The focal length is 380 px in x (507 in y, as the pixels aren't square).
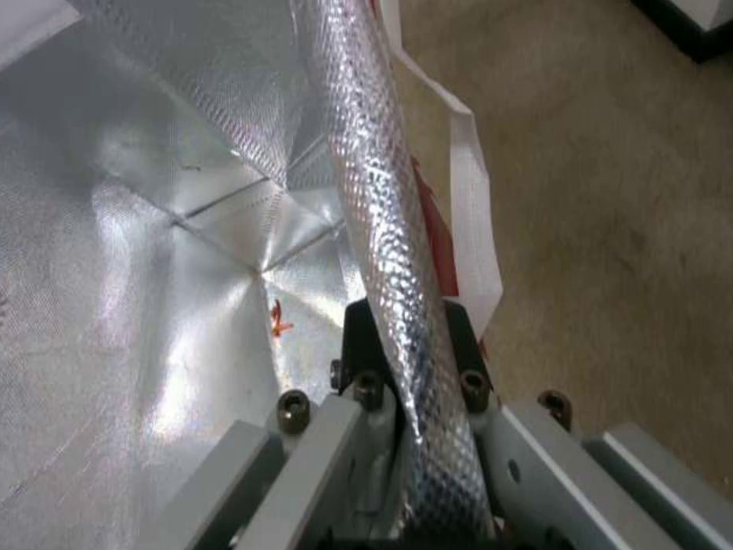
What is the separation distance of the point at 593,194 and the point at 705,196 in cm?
19.4

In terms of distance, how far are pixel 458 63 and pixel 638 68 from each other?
0.42m

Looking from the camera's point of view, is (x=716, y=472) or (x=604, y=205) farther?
(x=604, y=205)

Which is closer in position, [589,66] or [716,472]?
[716,472]

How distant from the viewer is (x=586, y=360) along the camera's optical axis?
25.52 inches

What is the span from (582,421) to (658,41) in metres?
0.75

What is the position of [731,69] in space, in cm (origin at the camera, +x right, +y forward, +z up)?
(79.5, 82.1, 33.7)

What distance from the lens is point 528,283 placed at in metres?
0.73

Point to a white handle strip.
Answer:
(474,200)

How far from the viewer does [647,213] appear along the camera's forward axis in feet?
2.41

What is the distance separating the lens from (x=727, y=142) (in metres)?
0.76

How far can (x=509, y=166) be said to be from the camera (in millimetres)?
854

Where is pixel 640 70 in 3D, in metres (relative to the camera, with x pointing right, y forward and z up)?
(0.641, 0.879, 0.359)

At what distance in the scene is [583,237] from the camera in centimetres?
74.4

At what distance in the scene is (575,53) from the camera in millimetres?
945

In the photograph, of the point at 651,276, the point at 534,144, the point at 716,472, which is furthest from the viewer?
the point at 534,144

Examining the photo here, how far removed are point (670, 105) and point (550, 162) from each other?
0.28m

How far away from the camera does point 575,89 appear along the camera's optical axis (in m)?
0.90
